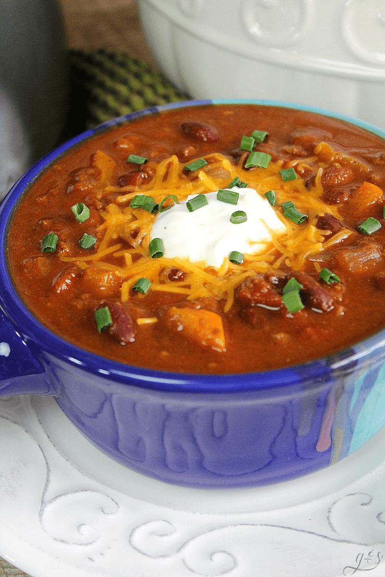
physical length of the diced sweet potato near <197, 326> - 2 centimetres.
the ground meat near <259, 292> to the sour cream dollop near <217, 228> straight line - 4 centimetres.
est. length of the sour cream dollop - 4 centimetres.
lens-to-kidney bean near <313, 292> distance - 28 centimetres.
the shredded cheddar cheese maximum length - 9 centimetres.
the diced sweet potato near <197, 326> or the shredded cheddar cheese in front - The diced sweet potato.
